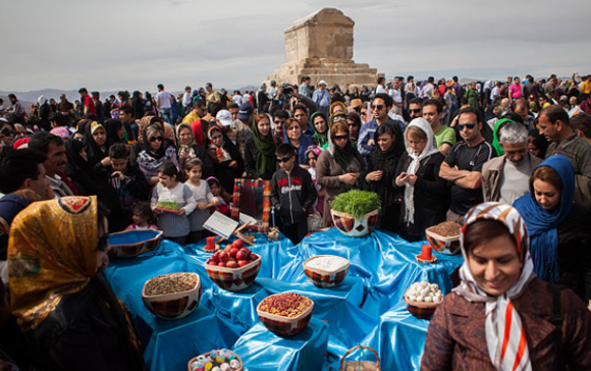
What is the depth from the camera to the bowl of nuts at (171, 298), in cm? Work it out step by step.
Opposite edges: (141, 295), (201, 295)
Actual size parallel to the image plane ≈ 37.2 cm
Size in the image = 201 − 141 = 60 px
Focal length ≈ 390 px
Depth = focal length × actual size / size in the image = 390 × 37.2 / 60 = 241.8 cm
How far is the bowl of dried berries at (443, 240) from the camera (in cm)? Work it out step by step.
Opposite edges: (425, 232), (459, 232)
Actual size parallel to the image plane ≈ 28.2 cm
Size in the image = 459 − 425 = 34 px
Depth = focal length × actual size / size in the image = 390 × 28.2 / 34 = 323.5 cm
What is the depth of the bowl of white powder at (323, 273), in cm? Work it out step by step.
Opposite edges: (302, 267), (349, 267)
Actual size parallel to the image plane ≈ 36.8 cm
Size in the image = 349 − 302 = 47 px
Depth = focal length × actual size / size in the image = 390 × 36.8 / 47 = 305.4 cm
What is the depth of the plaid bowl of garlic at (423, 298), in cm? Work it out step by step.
Opposite edges: (403, 297), (443, 297)
Actual size parallel to the image plane ≈ 26.7 cm
Size in the image = 443 − 403 = 40 px
Depth = focal length × actual size / size in the image = 390 × 26.7 / 40 = 260.3 cm
